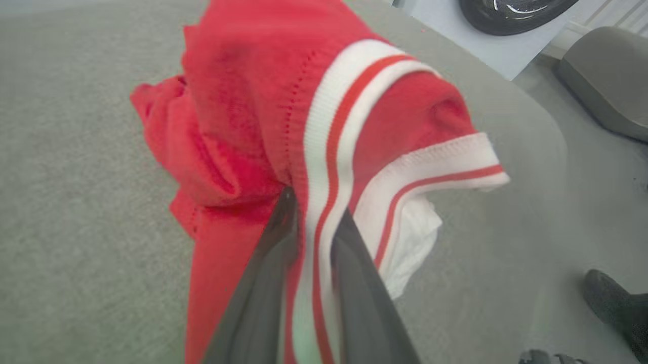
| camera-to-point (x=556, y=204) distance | 0.23 meters. |
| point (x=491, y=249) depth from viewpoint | 0.18 meters. |
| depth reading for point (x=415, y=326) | 0.14 meters. |
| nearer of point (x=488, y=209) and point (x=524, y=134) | Point (x=488, y=209). |
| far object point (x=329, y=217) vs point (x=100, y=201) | Point (x=100, y=201). |
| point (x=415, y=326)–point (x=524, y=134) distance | 0.29 meters. |
